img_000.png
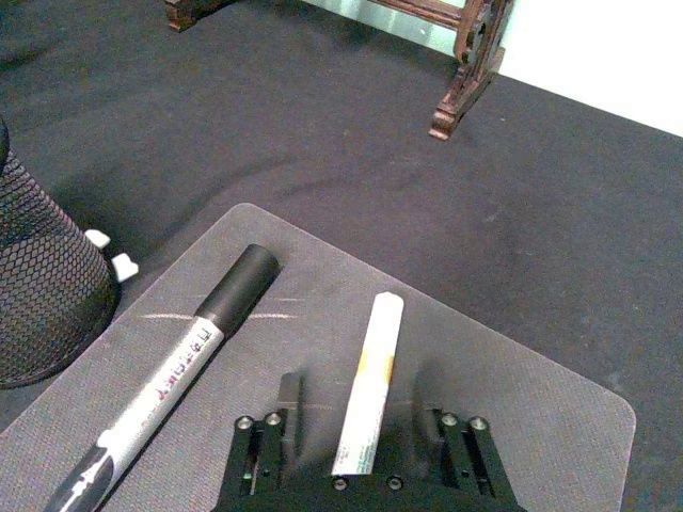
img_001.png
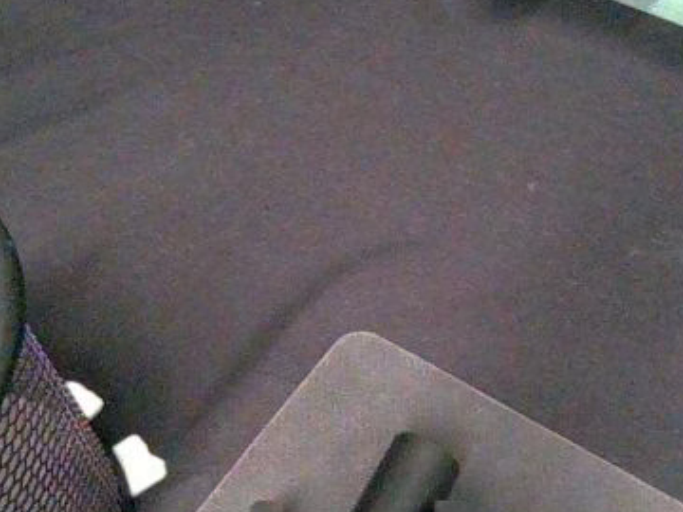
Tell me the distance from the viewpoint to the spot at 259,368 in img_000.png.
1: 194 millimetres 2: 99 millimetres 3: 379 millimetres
1

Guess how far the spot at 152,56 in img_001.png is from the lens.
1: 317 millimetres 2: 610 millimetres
1

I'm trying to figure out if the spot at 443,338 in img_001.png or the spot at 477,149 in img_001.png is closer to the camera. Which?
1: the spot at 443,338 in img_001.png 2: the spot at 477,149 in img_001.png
1

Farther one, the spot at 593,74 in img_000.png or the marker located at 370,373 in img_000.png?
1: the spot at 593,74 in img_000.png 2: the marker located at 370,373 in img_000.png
1

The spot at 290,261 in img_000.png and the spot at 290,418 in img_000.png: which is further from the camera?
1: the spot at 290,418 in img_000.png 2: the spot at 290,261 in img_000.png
2

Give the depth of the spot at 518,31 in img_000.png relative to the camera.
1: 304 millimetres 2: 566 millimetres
1

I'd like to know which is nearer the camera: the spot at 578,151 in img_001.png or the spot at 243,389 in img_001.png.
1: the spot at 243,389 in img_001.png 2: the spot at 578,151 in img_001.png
1

